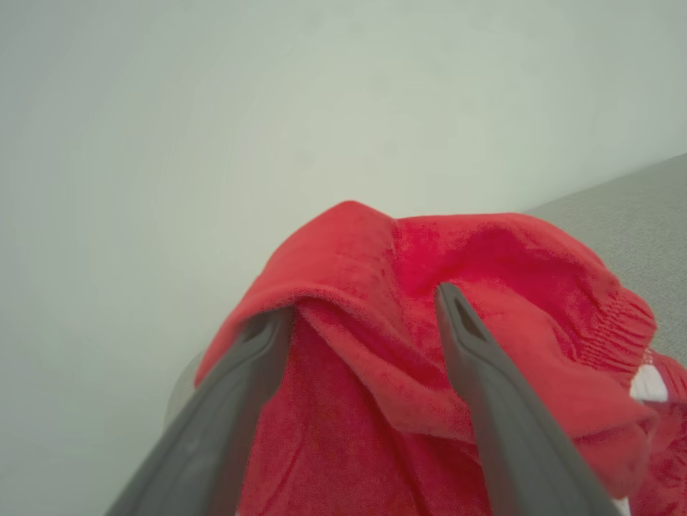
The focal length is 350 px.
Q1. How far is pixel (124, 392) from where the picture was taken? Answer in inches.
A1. 18.4 inches

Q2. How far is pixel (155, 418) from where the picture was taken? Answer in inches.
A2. 19.7 inches

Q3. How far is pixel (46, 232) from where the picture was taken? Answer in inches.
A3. 14.3 inches

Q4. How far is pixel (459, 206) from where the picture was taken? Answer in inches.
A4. 19.6 inches

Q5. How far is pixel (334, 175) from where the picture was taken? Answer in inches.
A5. 16.8 inches

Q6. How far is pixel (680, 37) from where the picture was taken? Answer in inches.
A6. 18.7 inches

